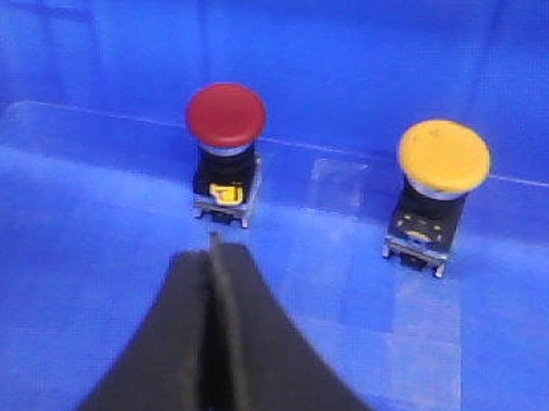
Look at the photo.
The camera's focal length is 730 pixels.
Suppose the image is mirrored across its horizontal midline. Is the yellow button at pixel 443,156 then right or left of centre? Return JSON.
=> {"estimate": "right"}
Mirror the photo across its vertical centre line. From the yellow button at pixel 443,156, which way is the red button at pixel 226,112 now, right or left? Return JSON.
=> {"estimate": "right"}
